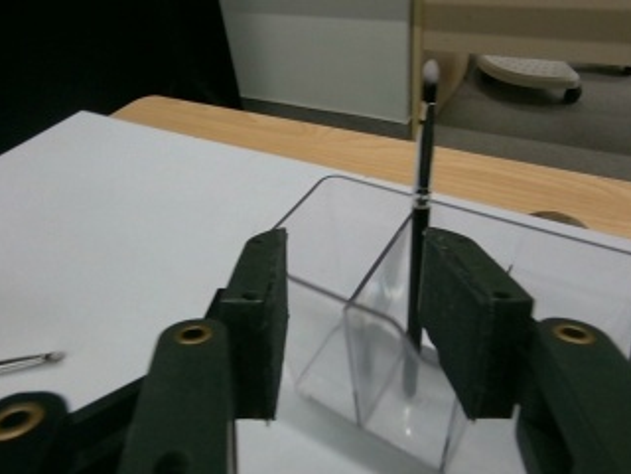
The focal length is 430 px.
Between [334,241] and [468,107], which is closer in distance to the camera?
[334,241]

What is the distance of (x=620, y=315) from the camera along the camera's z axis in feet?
0.488

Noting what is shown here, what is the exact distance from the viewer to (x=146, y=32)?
140.7cm

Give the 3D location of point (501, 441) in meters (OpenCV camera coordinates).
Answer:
(0.063, 0.069, 0.143)

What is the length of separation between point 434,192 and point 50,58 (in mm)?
1259

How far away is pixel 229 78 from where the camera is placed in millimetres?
1440

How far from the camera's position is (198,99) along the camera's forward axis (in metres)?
1.521

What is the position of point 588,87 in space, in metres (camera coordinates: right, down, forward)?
(1.064, -0.580, 1.648)

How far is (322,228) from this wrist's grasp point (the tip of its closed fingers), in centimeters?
8.4

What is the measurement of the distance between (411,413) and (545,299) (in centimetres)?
7.0

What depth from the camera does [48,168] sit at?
1.457 feet

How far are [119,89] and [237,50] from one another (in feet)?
1.620

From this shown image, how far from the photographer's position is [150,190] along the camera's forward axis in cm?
38.9

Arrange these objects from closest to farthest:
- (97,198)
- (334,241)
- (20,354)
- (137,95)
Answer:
(334,241)
(20,354)
(97,198)
(137,95)

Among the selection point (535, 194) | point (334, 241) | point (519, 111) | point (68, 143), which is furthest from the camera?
point (519, 111)

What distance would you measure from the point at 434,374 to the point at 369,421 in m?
0.073

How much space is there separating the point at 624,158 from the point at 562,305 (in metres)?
1.458

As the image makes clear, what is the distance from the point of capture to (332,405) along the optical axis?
0.212 m

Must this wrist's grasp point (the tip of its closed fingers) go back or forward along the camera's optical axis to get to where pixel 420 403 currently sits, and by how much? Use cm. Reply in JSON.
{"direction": "forward", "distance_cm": 4.4}

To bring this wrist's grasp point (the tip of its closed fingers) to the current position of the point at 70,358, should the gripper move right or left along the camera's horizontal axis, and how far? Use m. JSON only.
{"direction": "left", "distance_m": 0.160}

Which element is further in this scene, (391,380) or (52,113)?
(52,113)

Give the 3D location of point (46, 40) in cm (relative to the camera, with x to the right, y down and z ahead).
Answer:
(-73.6, -53.7, 116.8)

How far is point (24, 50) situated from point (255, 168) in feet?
3.638

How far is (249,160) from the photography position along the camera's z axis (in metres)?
0.405

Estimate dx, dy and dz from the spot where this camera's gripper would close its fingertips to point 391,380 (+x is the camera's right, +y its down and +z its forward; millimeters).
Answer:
(18, 46, 45)

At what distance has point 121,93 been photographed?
1399 mm

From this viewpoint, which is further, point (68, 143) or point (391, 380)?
point (68, 143)
